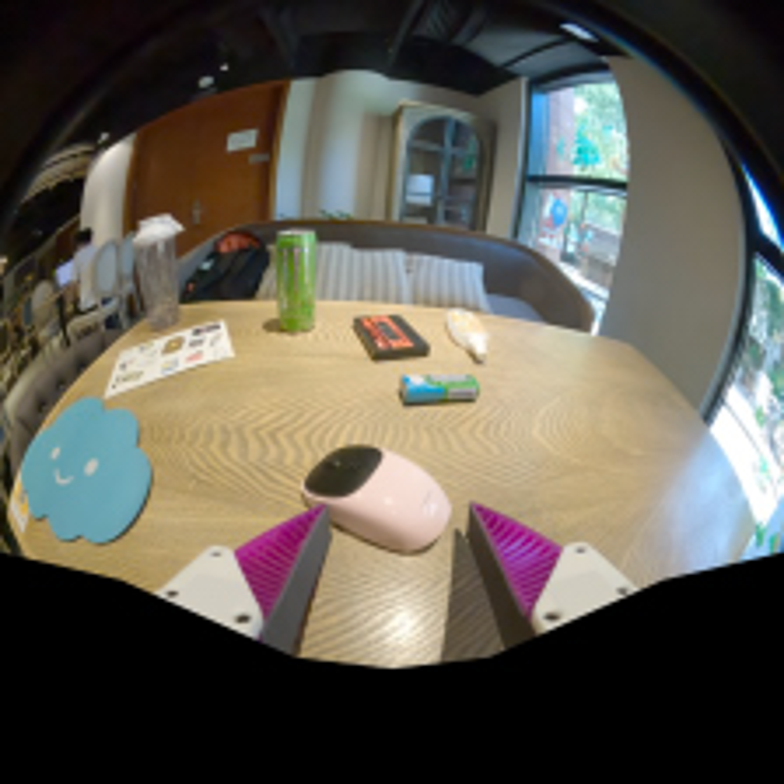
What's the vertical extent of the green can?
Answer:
5.7 inches.
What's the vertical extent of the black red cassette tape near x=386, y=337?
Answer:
0.7 inches.
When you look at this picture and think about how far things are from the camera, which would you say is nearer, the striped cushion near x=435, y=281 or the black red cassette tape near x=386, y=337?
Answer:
The black red cassette tape.
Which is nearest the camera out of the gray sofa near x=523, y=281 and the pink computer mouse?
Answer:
The pink computer mouse.
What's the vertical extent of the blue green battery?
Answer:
0.9 inches.
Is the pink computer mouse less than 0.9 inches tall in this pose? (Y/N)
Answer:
N.
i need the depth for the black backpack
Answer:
45.3 inches.
